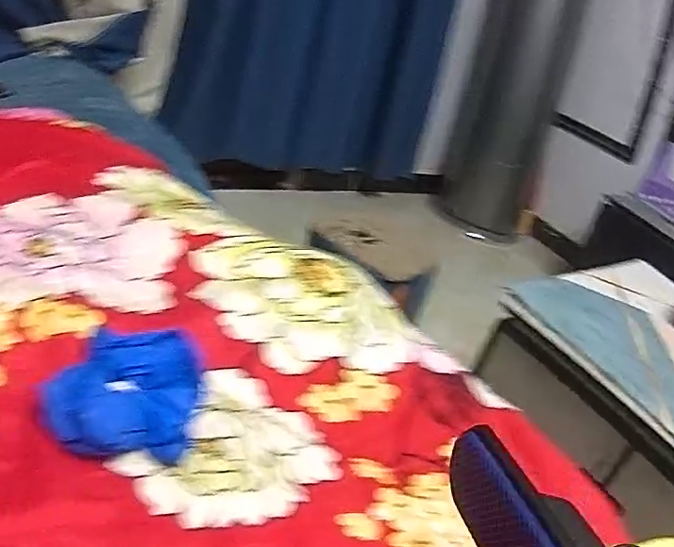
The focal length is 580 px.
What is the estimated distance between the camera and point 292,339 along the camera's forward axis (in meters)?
0.346

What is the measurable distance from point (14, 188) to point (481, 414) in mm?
383

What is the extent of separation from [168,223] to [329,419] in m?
0.189

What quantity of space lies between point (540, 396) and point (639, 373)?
167 millimetres

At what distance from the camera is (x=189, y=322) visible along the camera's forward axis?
0.336 meters

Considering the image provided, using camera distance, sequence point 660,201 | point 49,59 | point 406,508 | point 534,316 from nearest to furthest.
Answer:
point 406,508, point 534,316, point 49,59, point 660,201

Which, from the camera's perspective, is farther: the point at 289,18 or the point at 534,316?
the point at 289,18

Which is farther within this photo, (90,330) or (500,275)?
(500,275)

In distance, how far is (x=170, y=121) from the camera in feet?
5.853

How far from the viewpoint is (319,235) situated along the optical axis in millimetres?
1401

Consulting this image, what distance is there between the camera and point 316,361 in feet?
1.108

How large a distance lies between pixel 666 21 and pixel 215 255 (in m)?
2.360

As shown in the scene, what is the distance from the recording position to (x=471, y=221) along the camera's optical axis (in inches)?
96.12

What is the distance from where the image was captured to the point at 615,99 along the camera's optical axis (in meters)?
2.191

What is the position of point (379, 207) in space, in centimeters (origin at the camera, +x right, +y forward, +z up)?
(17.6, 233.3, 26.1)

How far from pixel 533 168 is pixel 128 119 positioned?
185.9 centimetres

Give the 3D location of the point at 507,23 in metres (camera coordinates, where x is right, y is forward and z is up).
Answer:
(0.734, 2.150, 0.997)

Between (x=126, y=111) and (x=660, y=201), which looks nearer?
(x=126, y=111)

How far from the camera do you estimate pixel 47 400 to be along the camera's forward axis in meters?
0.227

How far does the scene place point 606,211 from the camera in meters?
1.884

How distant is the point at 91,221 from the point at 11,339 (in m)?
0.146

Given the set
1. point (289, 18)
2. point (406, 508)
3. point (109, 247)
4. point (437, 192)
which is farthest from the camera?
point (437, 192)

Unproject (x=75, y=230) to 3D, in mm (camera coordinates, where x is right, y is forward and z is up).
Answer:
(-187, 389, 32)
